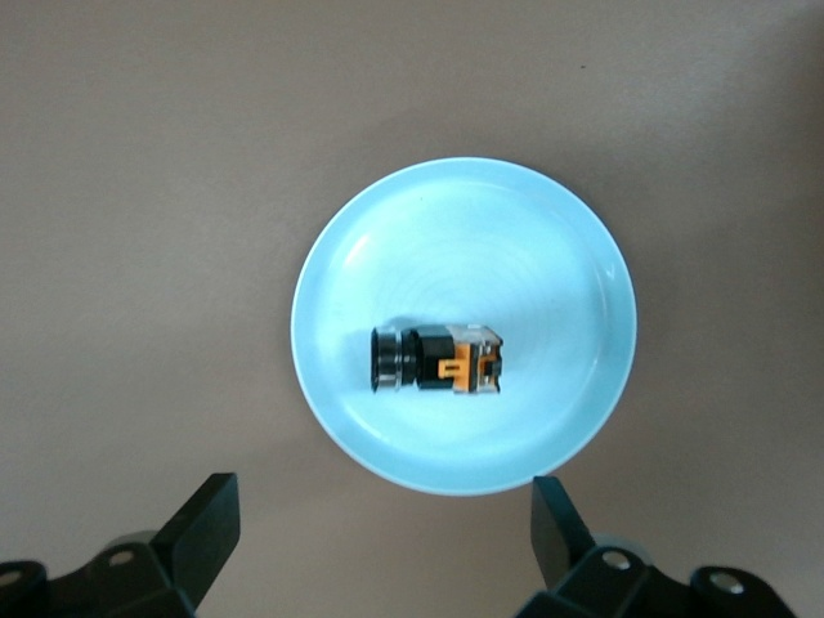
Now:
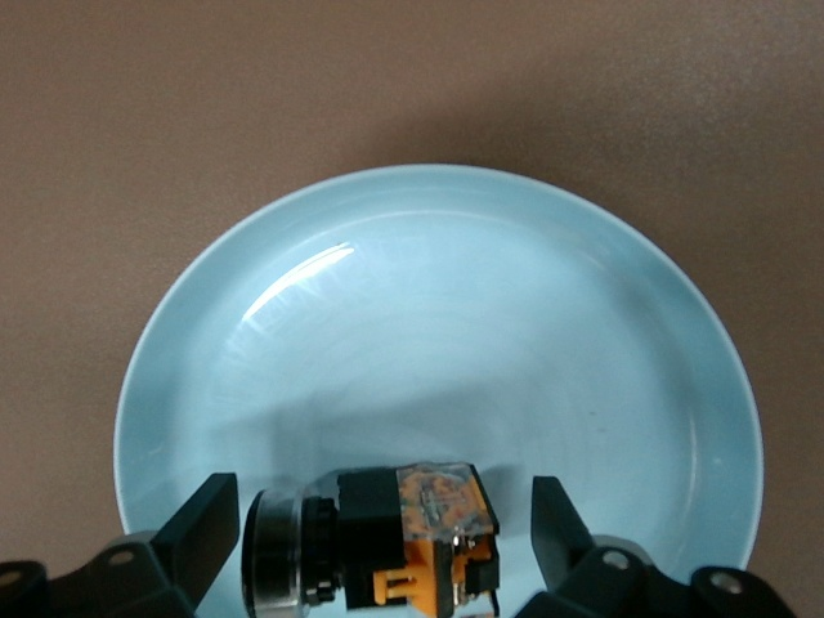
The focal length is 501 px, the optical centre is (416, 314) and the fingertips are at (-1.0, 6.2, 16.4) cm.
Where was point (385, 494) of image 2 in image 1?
[441, 329]
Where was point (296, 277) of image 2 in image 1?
[394, 215]
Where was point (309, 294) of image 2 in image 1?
[401, 225]
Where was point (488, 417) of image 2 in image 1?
[495, 299]
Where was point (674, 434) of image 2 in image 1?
[595, 309]
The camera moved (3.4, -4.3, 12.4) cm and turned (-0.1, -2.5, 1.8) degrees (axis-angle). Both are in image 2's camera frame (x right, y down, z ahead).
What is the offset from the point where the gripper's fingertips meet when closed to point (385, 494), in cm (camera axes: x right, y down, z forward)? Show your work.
Same point in image 1: (441, 329)
Lens distortion: small
Corrected for the turn = (441, 329) rotated by (0.1, 2.5, -1.8) degrees = (463, 327)
Shift in y = 327 − 494 = -167 px
Pixels from centre = 327 − 314 = 13 px
Depth = (focal length × move down − pixels from centre × move ahead) / shift = (501 × (-4.3) − 13 × 12.4) / (-167) = (-2154.3 − 161.2) / (-167) = -2315.5 / (-167) = 13.9 cm
Right of the camera = (x − centre x) × depth / focal length = (385 − 416) × 13.9 / 501 = -0.9 cm
Down from the camera = (y − centre y) × depth / focal length = (494 − 314) × 13.9 / 501 = 5.0 cm
From the fingertips = (right, down, depth) − fingertips = (-0.9, 5.0, 13.9) − (-1.0, 6.2, 16.4) = (0.1, -1.2, -2.5) cm
Between the fingers? maybe
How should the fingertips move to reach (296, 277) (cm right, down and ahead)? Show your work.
Same point in image 1: (394, 215)
Lens distortion: small
Corrected for the turn = (394, 215) rotated by (0.1, 2.5, -1.8) degrees = (413, 215)
Shift in x = 413 − 296 = 117 px
Pixels from centre = 413 − 416 = -3 px
Depth = (focal length × move right − pixels from centre × move ahead) / shift = (501 × 3.4 − (-3) × 12.4) / 117 = (1703.4 − (-37.2)) / 117 = 1740.6 / 117 = 14.9 cm
Right of the camera = (x − centre x) × depth / focal length = (296 − 416) × 14.9 / 501 = -3.6 cm
Down from the camera = (y − centre y) × depth / focal length = (277 − 314) × 14.9 / 501 = -1.1 cm
From the fingertips = (right, down, depth) − fingertips = (-3.6, -1.1, 14.9) − (-1.0, 6.2, 16.4) = (-2.6, -7.3, -1.5) cm
Between the fingers? no
